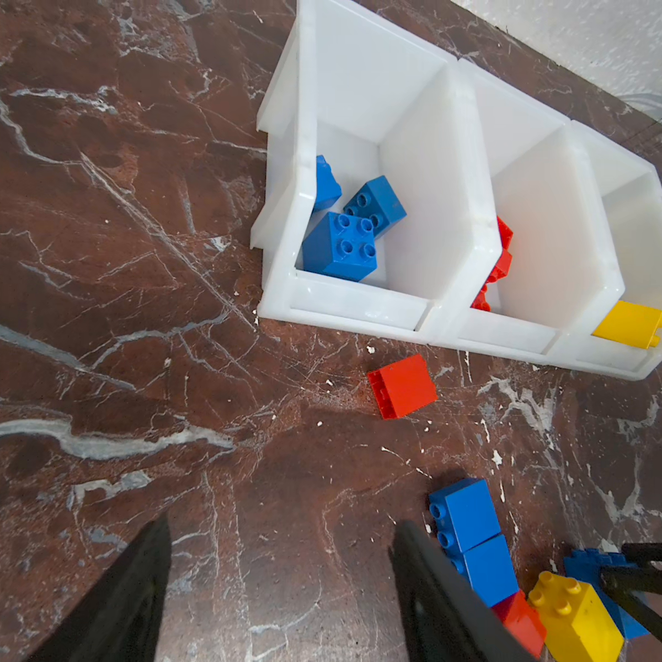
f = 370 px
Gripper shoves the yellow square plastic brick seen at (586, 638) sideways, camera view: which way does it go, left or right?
right
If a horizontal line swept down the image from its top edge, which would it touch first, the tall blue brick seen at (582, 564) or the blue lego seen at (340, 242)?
the blue lego
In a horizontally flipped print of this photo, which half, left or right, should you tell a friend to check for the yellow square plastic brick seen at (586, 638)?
left
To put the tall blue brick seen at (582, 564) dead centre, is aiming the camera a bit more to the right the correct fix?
yes
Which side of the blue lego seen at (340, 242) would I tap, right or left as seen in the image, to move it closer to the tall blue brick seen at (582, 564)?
left
